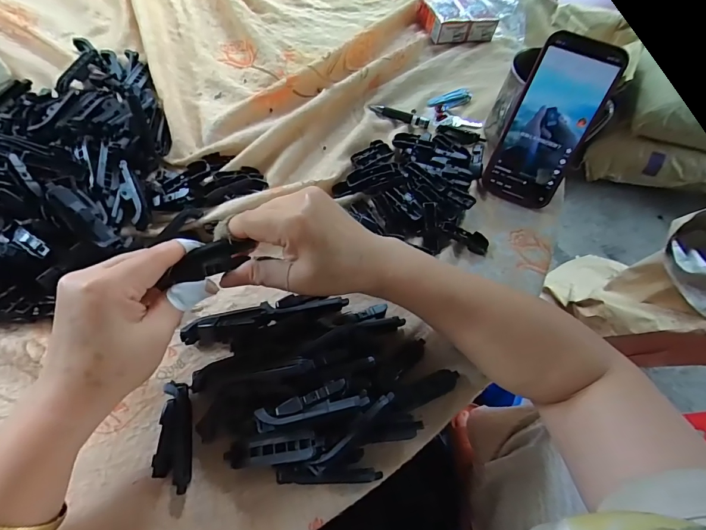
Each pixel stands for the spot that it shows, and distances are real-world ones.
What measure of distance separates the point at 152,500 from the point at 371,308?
0.211 meters

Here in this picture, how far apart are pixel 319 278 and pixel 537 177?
0.946 ft

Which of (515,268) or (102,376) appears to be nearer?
(102,376)

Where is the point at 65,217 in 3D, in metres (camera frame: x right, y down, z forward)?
(-0.247, -0.041, 0.325)

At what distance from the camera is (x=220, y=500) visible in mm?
262

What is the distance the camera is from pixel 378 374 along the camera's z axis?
0.286 metres

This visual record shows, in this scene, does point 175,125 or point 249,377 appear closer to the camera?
point 249,377

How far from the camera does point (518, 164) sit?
410 mm

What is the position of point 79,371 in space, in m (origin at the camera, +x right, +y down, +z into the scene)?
(-0.150, 0.058, 0.207)

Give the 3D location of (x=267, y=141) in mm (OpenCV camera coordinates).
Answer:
(-93, -135, 414)

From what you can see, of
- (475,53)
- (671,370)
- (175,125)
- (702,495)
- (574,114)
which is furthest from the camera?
(671,370)

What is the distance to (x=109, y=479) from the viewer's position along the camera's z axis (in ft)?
0.866

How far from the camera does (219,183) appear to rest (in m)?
0.382

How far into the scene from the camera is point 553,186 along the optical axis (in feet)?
1.347

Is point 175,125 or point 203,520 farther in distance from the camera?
point 175,125

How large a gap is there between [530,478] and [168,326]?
0.349 meters

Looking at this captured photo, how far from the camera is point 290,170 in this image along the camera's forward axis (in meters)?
0.421

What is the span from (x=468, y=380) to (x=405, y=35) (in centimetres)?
54.1

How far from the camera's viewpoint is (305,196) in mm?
259

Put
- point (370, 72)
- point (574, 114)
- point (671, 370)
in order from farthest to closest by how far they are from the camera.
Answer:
1. point (671, 370)
2. point (370, 72)
3. point (574, 114)

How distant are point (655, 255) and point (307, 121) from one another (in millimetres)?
1044

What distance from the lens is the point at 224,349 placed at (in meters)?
0.316

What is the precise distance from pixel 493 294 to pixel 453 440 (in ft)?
1.833
